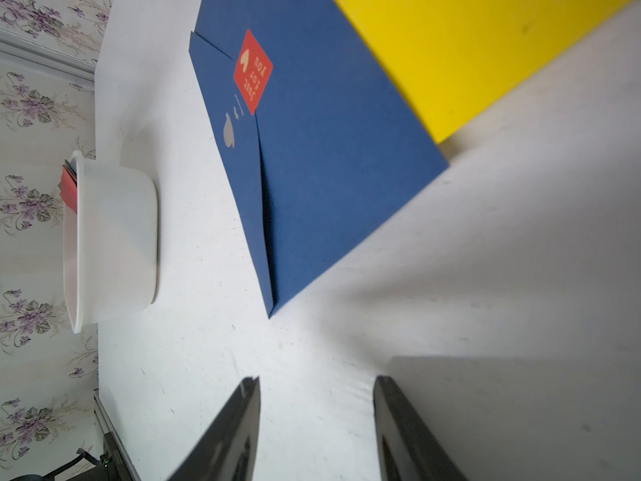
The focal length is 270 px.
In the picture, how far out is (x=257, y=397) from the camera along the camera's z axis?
9.2 centimetres

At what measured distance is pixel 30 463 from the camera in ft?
1.793

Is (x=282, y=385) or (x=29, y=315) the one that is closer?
(x=282, y=385)

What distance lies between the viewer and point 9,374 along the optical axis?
0.536 metres

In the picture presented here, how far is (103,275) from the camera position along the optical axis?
0.786ft

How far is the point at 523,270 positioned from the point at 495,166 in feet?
0.086

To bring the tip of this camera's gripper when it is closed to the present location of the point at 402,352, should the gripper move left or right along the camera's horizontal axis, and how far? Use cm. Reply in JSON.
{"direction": "right", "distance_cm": 3.0}

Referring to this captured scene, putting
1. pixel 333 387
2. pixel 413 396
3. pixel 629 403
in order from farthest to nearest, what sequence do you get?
pixel 333 387
pixel 413 396
pixel 629 403

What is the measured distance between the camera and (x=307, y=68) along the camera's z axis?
4.49 inches

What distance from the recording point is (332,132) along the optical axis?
106 millimetres

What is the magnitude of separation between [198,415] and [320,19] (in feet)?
0.835

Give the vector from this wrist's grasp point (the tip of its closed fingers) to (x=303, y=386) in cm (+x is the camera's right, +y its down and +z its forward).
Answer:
(-0.6, 1.4, 3.1)

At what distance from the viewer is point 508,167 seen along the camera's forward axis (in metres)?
0.071

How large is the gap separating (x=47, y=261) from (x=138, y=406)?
48.5cm

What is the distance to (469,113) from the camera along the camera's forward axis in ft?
0.243

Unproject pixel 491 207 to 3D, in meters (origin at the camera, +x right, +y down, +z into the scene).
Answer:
(0.046, -0.008, 0.074)

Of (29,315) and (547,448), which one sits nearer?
(547,448)

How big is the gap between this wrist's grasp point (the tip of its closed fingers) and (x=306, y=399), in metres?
0.036

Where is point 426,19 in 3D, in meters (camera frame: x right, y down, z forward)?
(0.031, -0.061, 0.080)

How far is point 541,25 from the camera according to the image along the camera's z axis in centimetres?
6.4

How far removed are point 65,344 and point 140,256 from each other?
0.570 metres

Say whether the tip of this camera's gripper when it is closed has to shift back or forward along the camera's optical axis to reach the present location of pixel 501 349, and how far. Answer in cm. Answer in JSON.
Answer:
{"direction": "back", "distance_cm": 2.1}

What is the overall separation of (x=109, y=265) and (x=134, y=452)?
27.8cm

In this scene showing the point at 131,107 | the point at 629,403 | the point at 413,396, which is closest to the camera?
the point at 629,403

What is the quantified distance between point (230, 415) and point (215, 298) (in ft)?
0.401

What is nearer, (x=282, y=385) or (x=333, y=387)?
(x=333, y=387)

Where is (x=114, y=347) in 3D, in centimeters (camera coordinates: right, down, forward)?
(-35.2, 17.1, 45.0)
